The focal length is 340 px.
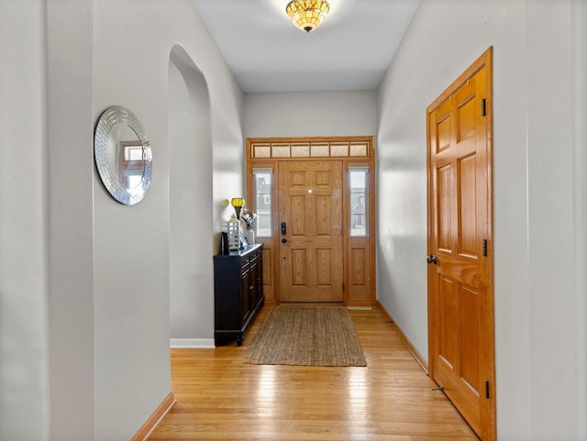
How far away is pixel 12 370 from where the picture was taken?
1.23 m

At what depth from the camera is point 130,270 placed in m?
1.84

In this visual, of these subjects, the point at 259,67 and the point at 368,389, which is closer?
the point at 368,389

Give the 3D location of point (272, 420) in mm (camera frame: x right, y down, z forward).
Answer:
(-129, 1254, 2156)

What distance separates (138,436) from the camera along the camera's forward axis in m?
1.90

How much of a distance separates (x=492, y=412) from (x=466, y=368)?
0.32 meters

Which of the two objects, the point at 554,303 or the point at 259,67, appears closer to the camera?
the point at 554,303

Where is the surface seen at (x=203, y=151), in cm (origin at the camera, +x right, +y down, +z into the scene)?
(-89, -68, 338)

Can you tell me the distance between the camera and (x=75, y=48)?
133 centimetres

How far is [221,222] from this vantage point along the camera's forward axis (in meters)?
3.67

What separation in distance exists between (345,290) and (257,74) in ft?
10.5

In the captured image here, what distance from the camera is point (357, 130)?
16.5 ft

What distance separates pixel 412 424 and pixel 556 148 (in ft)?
5.74

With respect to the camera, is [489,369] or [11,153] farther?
[489,369]

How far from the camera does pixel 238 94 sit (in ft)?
15.6

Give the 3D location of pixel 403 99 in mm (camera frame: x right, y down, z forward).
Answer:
(1111, -1227, 3484)

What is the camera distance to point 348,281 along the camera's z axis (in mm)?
5059

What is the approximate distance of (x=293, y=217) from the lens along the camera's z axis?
511 centimetres

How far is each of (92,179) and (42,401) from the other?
856 millimetres

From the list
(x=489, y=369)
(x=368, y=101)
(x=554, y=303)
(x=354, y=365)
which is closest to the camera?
(x=554, y=303)

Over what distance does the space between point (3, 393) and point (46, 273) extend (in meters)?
0.48

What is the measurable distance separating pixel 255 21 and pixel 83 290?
111 inches

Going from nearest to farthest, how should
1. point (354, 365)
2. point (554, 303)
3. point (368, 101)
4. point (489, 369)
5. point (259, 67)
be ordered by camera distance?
point (554, 303), point (489, 369), point (354, 365), point (259, 67), point (368, 101)
